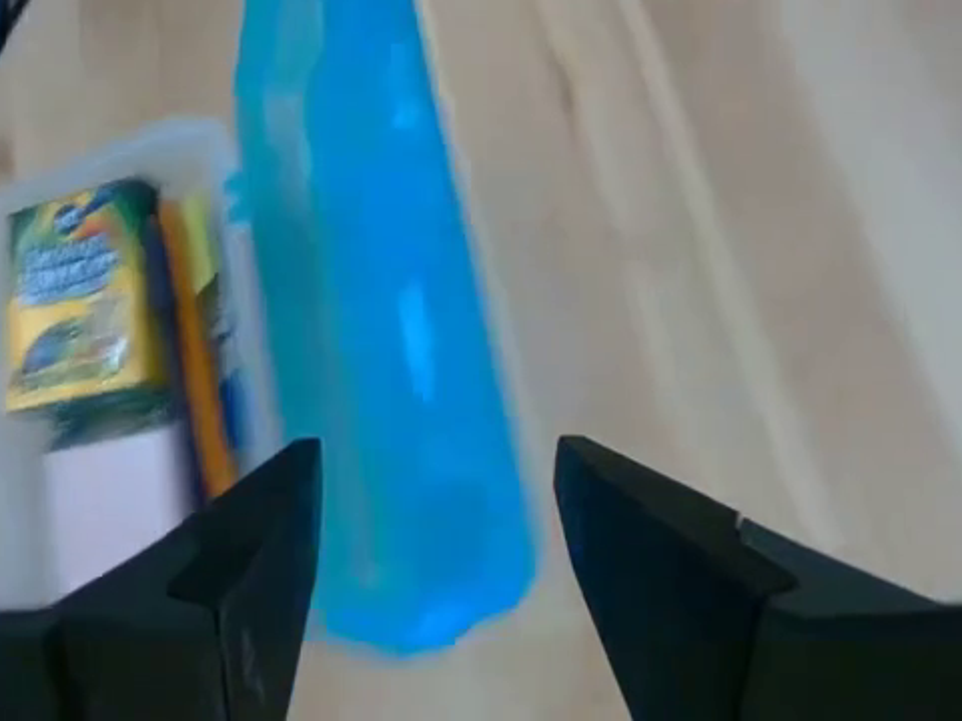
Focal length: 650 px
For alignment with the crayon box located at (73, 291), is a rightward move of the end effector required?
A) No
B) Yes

A

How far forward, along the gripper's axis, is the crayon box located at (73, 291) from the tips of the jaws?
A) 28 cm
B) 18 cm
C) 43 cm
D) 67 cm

B

